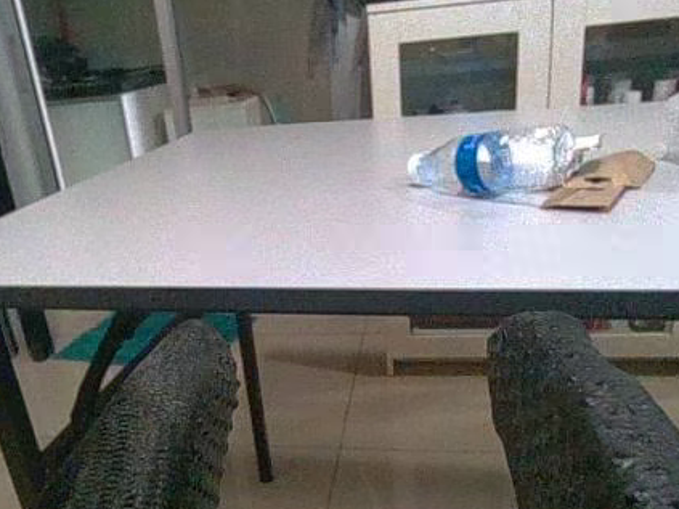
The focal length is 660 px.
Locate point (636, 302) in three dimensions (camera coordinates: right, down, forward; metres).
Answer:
(0.173, 0.029, 0.386)

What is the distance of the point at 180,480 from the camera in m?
0.066

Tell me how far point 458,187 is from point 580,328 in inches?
19.70

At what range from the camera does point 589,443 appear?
2.70 inches

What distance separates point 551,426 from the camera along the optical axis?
7.9cm

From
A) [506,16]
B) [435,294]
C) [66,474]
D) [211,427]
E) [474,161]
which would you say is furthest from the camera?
[506,16]

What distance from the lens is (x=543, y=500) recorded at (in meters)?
0.080

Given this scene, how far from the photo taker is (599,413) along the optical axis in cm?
7.0

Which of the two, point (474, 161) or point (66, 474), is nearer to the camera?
point (66, 474)

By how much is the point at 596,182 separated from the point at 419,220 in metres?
0.150

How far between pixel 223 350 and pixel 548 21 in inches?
53.15

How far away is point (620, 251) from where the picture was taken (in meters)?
0.438

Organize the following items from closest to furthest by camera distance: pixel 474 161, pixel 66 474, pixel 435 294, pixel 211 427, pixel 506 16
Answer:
1. pixel 66 474
2. pixel 211 427
3. pixel 435 294
4. pixel 474 161
5. pixel 506 16

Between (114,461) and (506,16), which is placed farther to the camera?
(506,16)

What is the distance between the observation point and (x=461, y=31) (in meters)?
1.316

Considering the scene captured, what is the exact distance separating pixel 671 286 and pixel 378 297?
17.2 centimetres

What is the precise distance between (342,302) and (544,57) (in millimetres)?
1060

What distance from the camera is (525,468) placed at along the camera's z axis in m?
0.087

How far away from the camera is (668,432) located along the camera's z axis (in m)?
0.067

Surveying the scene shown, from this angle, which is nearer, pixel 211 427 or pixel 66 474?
pixel 66 474

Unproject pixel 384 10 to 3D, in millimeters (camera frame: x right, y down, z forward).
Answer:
(87, -477, 1314)

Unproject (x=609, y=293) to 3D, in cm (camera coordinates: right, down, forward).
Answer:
(15.8, 2.3, 38.8)
